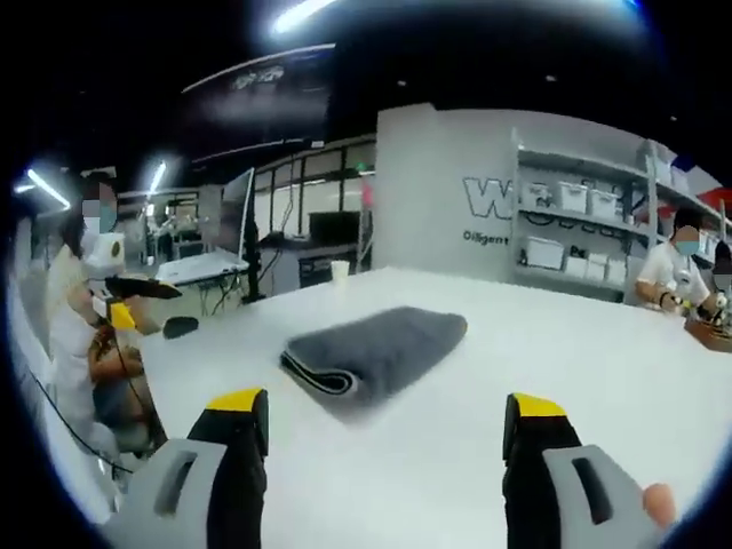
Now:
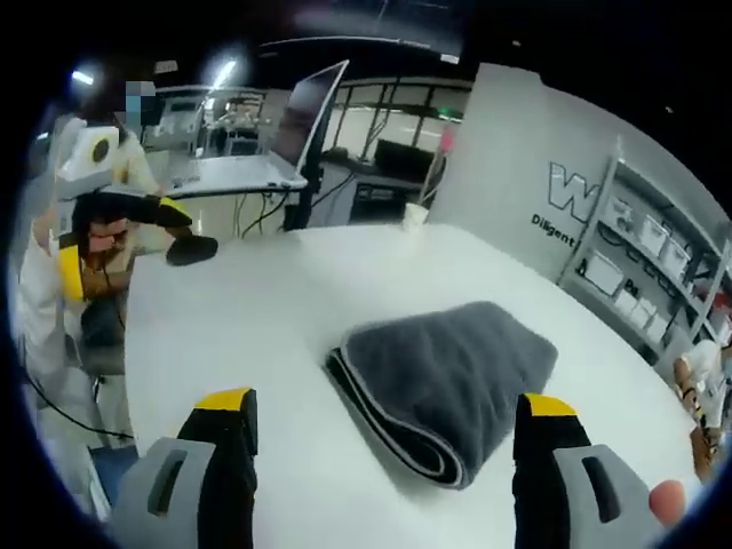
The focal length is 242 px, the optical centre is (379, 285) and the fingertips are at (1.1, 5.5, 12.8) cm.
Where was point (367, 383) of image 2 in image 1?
[303, 360]
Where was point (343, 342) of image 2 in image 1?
[286, 346]
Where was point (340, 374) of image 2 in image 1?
[288, 363]
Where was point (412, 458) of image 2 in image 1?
[330, 388]
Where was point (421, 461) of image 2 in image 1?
[336, 388]
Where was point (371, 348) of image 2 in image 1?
[304, 344]
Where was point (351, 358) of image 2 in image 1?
[293, 352]
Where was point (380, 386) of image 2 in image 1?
[312, 359]
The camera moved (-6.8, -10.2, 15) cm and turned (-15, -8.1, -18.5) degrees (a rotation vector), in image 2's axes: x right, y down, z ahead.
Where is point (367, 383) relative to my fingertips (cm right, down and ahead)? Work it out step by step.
Match in image 1: (303, 360)
Lens distortion: small
With the camera's turn undone = (303, 360) rotated by (15, 8.1, 18.5) degrees = (332, 273)
Shift in y = 273 − 383 = -110 px
Pixels from centre = 273 − 285 = -12 px
Depth = (focal length × move down − pixels from centre × move ahead) / shift = (242 × (-10.2) − (-12) × 15) / (-110) = (-2468.4 − (-180)) / (-110) = -2288.4 / (-110) = 20.8 cm
Right of the camera ≈ -1.0 cm
Down from the camera ≈ 9.0 cm
Offset = (right, down, depth) − fingertips = (-1.0, 9.0, 20.8) − (1.1, 5.5, 12.8) = (-2.1, 3.5, 8.0) cm
Would the fingertips close on that exact spot? no
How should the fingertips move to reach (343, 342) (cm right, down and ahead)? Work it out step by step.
Match in image 1: (286, 346)
Lens distortion: small
With the camera's turn undone = (286, 346) rotated by (15, 8.1, 18.5) degrees = (321, 256)
Shift in y = 256 − 342 = -86 px
Pixels from centre = 256 − 285 = -29 px
Depth = (focal length × move down − pixels from centre × move ahead) / shift = (242 × (-10.2) − (-29) × 15) / (-86) = (-2468.4 − (-435)) / (-86) = -2033.4 / (-86) = 23.6 cm
Right of the camera ≈ -3.6 cm
Down from the camera ≈ 5.8 cm
Offset = (right, down, depth) − fingertips = (-3.6, 5.8, 23.6) − (1.1, 5.5, 12.8) = (-4.7, 0.3, 10.8) cm
Would the fingertips close on that exact spot? no
